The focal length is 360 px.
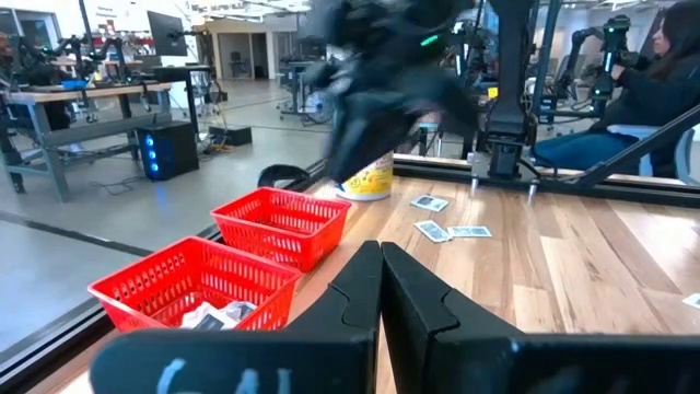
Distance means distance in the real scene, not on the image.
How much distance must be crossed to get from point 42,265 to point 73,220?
595 mm

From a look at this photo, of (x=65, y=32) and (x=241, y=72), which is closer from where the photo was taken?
(x=65, y=32)

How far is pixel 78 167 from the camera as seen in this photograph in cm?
362.8

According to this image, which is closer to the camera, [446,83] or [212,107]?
[446,83]

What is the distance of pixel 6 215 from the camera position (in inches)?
103.64

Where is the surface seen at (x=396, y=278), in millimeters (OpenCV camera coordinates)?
(10, 18, 82)

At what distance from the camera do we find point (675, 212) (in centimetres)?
58.9

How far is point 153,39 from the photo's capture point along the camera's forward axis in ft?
11.01

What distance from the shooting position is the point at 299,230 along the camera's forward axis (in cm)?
53.3

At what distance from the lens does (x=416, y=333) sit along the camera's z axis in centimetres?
6.9

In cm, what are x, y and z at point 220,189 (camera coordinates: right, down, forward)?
(-112.9, -9.5, 302.2)

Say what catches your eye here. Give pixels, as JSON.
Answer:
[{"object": "person", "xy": [667, 66]}]

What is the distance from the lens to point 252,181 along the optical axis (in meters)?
3.20

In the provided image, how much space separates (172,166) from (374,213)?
10.714 ft

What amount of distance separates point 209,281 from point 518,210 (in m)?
0.49

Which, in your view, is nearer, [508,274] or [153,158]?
[508,274]

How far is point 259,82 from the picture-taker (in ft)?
16.64

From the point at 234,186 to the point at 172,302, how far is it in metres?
2.87
